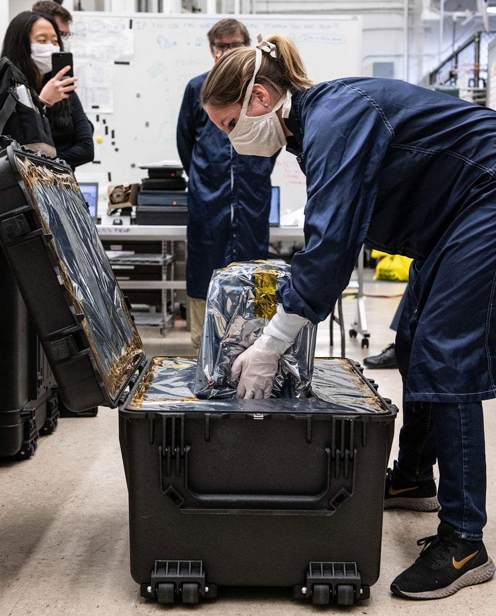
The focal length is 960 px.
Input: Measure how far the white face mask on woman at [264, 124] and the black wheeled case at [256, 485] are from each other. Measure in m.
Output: Looks like 0.902 m.
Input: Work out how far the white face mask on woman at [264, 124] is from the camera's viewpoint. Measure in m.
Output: The white face mask on woman at [264, 124] sits about 2.428 m away.
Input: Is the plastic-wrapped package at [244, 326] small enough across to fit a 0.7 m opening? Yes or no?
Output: Yes.
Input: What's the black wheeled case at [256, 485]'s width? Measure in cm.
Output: I'd say 59.6 cm.
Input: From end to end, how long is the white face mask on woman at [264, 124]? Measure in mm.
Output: My estimate is 292 mm.
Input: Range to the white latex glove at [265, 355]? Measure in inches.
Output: 92.2 in.
